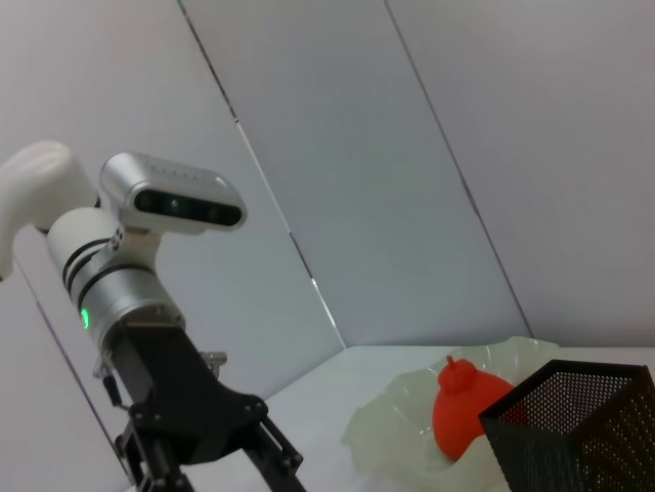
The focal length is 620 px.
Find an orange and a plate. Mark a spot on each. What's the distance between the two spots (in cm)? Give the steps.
Orange: pixel (465, 410), depth ≈ 53.5 cm
Plate: pixel (389, 432), depth ≈ 60.5 cm
Offset across the image ≈ 7.1 cm
Depth offset = 60.5 - 53.5 = 7.0 cm
Distance = sqrt(offset across the image^2 + depth offset^2) = sqrt(7.1^2 + 7.0^2) = 10.0 cm
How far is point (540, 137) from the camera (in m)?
0.635
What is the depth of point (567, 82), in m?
0.587
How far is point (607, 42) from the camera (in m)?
0.543
